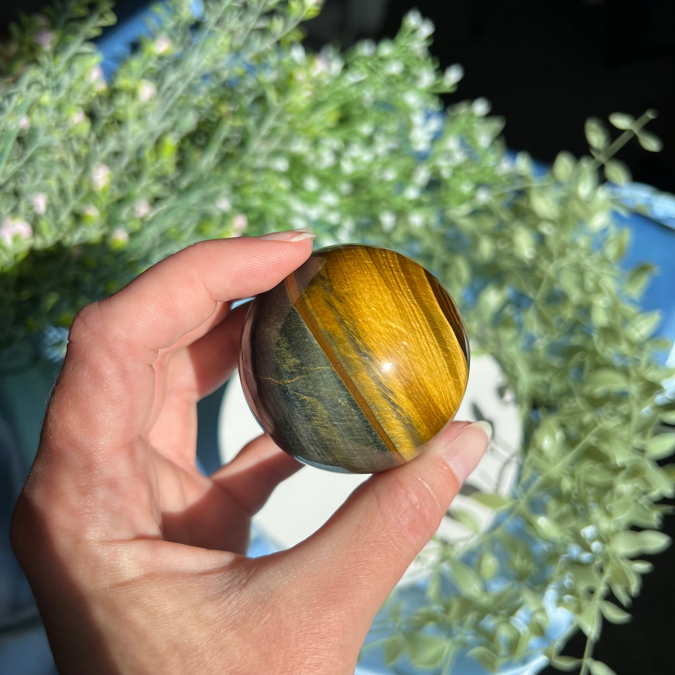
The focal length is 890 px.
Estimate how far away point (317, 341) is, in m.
0.215
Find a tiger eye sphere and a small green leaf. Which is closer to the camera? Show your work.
Tiger eye sphere: at (354, 358), depth ≈ 21.3 cm
Small green leaf: at (639, 542), depth ≈ 25.6 cm
Depths: 21.3 < 25.6
Closer: tiger eye sphere
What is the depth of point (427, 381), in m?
0.218
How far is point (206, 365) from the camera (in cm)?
29.6
